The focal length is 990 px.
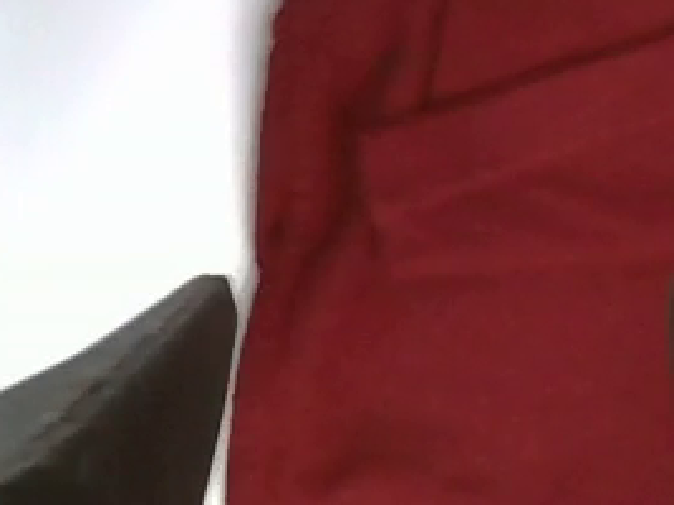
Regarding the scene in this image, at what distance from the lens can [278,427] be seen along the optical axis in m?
0.26

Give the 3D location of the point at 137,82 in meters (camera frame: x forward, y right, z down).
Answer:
(0.245, -0.048, -0.042)

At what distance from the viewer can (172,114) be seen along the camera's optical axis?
0.813 ft

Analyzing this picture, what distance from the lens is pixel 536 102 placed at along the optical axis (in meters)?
0.25

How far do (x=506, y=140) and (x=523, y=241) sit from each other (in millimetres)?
28

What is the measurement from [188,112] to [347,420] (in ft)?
0.30

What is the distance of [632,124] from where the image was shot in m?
0.26

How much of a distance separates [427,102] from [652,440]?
0.406 feet

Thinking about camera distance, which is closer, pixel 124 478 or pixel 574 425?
pixel 124 478

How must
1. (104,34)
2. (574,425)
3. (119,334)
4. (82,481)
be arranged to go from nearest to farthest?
1. (82,481)
2. (119,334)
3. (104,34)
4. (574,425)

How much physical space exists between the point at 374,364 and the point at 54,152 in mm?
97

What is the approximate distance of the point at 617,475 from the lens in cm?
28.7

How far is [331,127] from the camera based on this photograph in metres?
0.25

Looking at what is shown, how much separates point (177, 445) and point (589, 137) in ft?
0.54

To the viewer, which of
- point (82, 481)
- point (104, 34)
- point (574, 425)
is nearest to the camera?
point (82, 481)

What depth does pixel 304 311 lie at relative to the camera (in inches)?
10.05

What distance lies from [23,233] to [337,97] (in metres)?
0.08

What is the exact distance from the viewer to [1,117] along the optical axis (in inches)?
9.58

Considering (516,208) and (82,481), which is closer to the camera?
(82,481)

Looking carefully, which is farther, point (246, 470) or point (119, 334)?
point (246, 470)

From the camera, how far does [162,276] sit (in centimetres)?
25.6

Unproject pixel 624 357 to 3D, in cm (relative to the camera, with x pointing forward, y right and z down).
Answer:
(27.7, 8.3, 3.0)

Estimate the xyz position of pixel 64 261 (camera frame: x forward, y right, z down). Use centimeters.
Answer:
(25.3, -6.7, 0.1)
